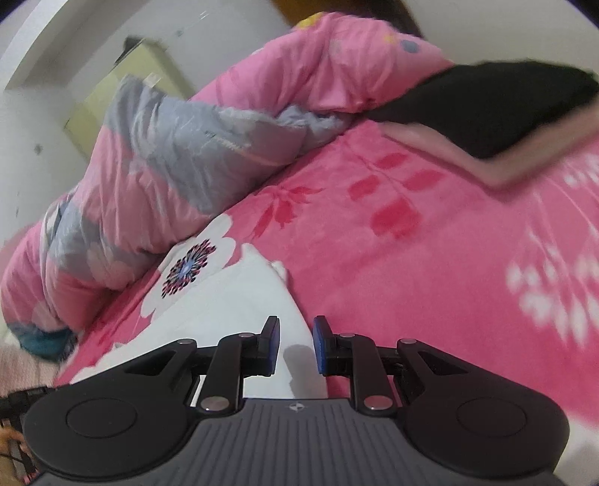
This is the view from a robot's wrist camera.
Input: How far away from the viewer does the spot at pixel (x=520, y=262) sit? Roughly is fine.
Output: 13 cm
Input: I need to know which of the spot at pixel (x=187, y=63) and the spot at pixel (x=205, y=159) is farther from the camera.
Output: The spot at pixel (x=187, y=63)
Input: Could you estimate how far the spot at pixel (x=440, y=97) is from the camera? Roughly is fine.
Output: 24 cm
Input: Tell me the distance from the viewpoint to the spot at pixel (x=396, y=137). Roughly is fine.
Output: 35 cm
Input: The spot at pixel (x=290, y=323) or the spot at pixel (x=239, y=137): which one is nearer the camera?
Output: The spot at pixel (x=290, y=323)
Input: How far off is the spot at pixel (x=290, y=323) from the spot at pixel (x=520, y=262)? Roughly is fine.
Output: 15 cm
